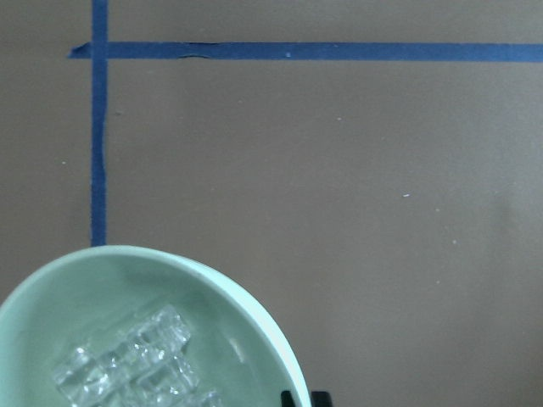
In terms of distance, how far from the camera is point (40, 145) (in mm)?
244

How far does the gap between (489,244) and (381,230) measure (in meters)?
0.07

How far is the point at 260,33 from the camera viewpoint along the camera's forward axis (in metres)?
0.23

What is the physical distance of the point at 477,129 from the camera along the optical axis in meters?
0.23

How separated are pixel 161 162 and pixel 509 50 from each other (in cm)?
21.4

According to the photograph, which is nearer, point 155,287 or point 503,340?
point 155,287

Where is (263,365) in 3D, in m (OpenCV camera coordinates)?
(-0.004, 0.075, 0.181)

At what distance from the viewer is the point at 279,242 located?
0.24m

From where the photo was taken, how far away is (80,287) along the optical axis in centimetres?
17.6

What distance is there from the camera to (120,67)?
23.7 cm

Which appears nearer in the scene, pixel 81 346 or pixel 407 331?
pixel 81 346

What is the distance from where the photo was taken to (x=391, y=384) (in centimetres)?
24.2

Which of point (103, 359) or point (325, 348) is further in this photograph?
point (325, 348)

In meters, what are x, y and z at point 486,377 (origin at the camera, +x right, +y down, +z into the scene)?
(0.131, 0.108, 0.239)

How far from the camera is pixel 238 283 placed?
24.3 cm

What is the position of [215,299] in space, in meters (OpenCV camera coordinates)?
(-0.026, 0.046, 0.184)

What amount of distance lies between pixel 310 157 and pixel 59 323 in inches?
6.12

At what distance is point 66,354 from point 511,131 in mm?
261

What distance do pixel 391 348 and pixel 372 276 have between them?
0.05 meters

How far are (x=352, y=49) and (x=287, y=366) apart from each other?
176 millimetres

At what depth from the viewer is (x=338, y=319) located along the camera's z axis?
9.48 inches
